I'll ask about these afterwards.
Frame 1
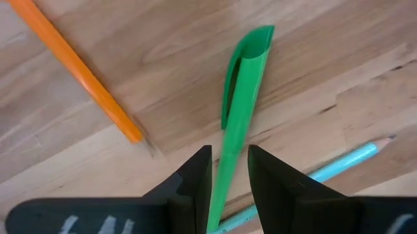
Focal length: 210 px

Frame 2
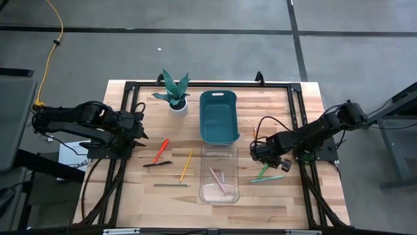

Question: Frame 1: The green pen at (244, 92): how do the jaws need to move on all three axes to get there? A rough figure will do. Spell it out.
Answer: one centimetre to the right / three centimetres up / one centimetre forward

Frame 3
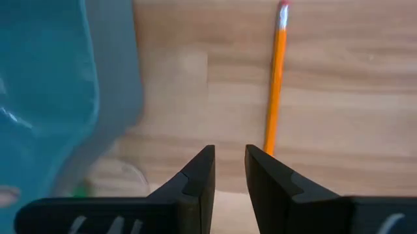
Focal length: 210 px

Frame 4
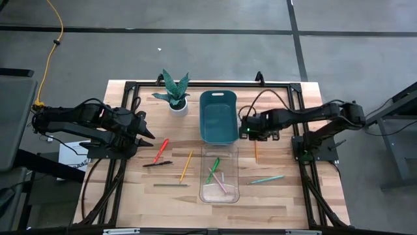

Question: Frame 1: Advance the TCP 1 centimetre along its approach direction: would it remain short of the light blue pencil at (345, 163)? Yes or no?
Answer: yes

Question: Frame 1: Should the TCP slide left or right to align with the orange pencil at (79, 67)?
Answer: left

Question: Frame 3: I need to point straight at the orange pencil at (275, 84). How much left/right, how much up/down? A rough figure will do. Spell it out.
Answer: four centimetres to the right / two centimetres up

